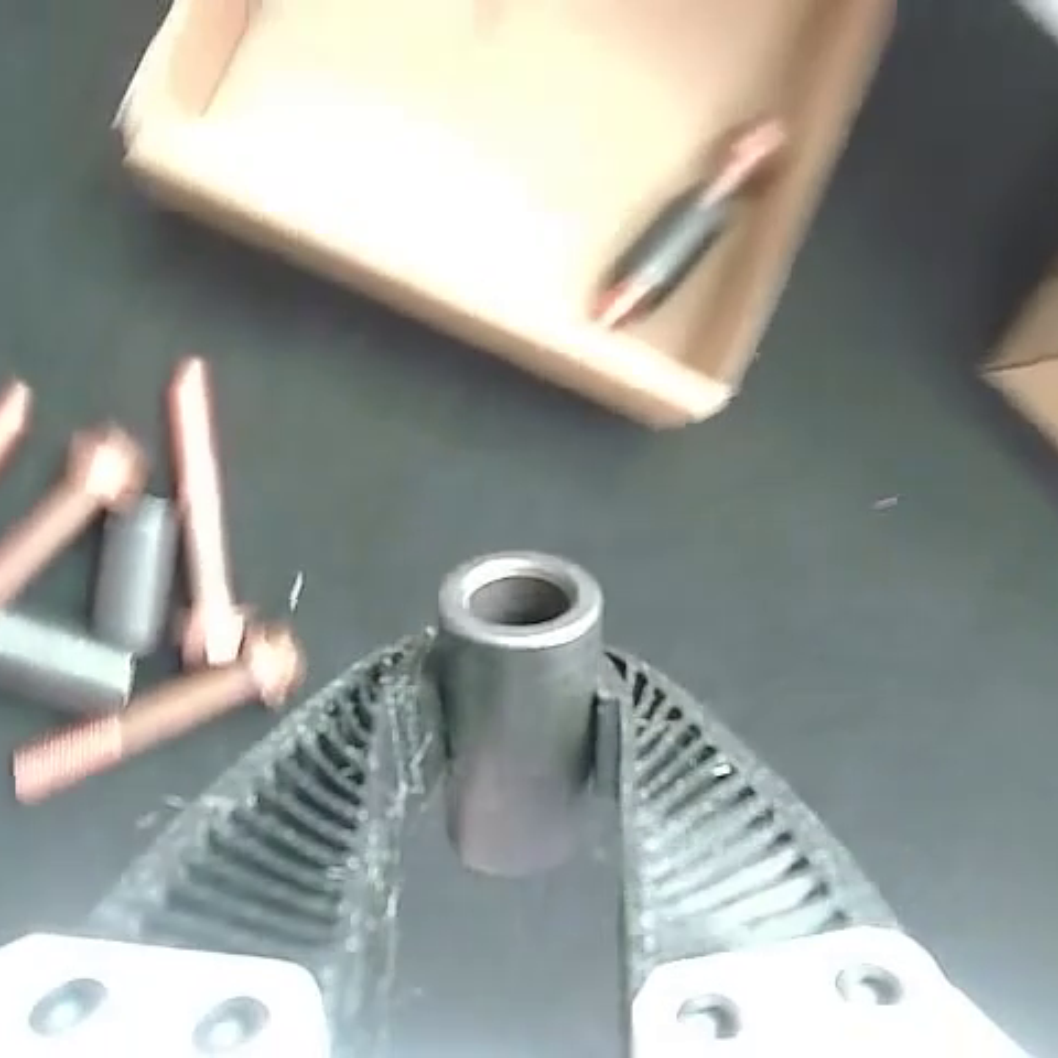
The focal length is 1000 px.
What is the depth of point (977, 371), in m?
0.335
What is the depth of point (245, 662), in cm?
26.7
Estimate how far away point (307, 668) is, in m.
0.281
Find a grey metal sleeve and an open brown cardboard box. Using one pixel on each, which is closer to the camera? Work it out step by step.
Grey metal sleeve: pixel (519, 730), depth ~ 11.9 cm
Open brown cardboard box: pixel (503, 133), depth ~ 29.0 cm
Compare the depths: 11.9 < 29.0
Closer: grey metal sleeve
